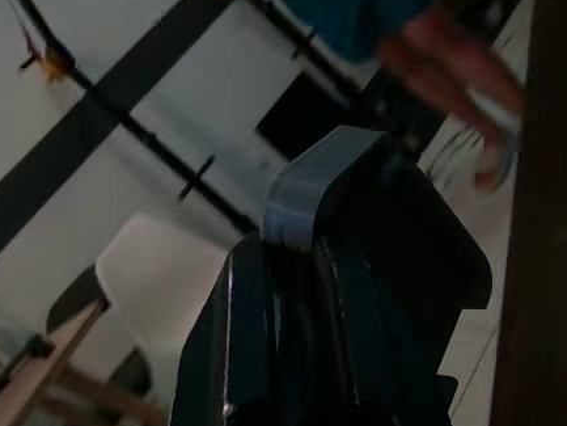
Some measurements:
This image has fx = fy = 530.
- What depth would a depth sensor at the camera report for the spot at x=348, y=185? I need it in centimetres. Digits only.
= 10.9
- Judge whether the spot at x=381, y=210 lies more than 6 cm away from the camera.
= yes
- How far away from the viewer does the spot at x=313, y=219 sit? I need it in centimetres. Digits only.
= 9.4
- What's the distance from my viewpoint to the spot at x=259, y=271? I need it in centimetres. Digits only.
= 8.8
- Camera distance of the spot at x=354, y=299? I need it in centimetres. Digits only.
= 8.0
